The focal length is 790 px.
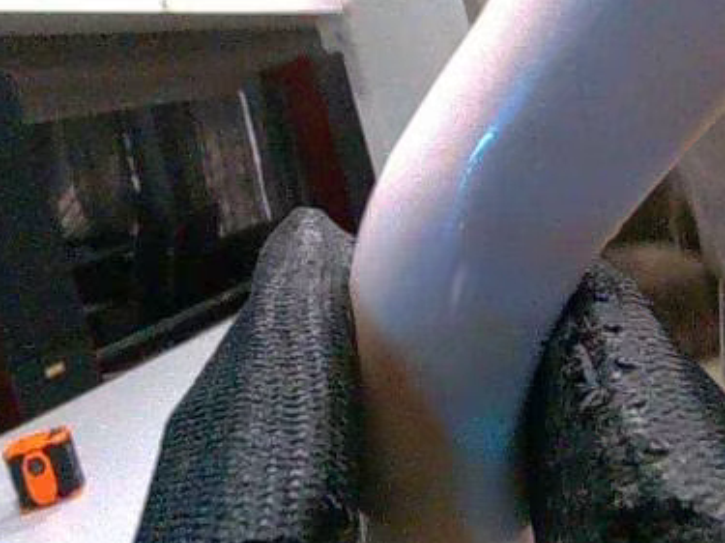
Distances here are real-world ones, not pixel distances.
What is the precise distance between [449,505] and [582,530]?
2.0cm

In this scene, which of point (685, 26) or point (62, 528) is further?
point (62, 528)

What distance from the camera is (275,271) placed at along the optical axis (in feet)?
0.273

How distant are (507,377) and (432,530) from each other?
0.019 metres

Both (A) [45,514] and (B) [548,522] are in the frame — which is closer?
(B) [548,522]

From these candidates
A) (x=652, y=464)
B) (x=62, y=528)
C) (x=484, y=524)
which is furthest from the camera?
(x=62, y=528)

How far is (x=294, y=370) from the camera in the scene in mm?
68

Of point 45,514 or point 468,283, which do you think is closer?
point 468,283

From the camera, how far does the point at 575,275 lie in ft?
0.241

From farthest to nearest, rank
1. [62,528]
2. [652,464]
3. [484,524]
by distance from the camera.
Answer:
[62,528], [484,524], [652,464]

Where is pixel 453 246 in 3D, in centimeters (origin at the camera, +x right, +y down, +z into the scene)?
(0.8, -0.2, 7.1)

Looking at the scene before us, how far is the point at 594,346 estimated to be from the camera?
0.071 m

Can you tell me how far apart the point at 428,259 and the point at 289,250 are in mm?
21

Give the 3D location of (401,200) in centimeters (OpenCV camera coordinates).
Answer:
(0.4, -0.7, 7.5)

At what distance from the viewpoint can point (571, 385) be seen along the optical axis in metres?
0.070

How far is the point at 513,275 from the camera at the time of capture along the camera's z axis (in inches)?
2.82

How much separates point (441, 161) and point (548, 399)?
2.4 centimetres

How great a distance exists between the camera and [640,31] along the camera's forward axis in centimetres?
6.5

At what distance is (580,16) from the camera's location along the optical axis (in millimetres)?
66

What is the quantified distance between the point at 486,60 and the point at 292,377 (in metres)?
0.034

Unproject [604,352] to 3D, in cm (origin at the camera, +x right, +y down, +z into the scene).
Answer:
(2.1, 0.7, 7.0)

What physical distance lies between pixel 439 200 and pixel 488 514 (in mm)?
33

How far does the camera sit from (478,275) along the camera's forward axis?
0.235 ft
